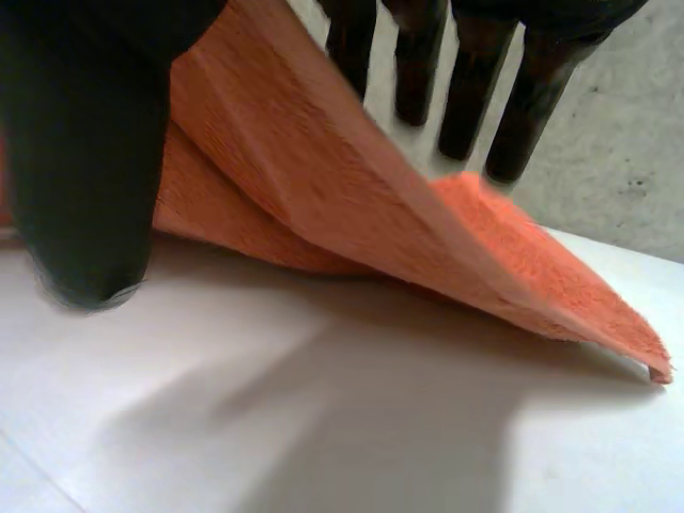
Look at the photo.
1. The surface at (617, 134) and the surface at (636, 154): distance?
0.031 meters.
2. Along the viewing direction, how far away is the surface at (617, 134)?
0.478 meters.
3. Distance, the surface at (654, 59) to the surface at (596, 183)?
0.138 meters.
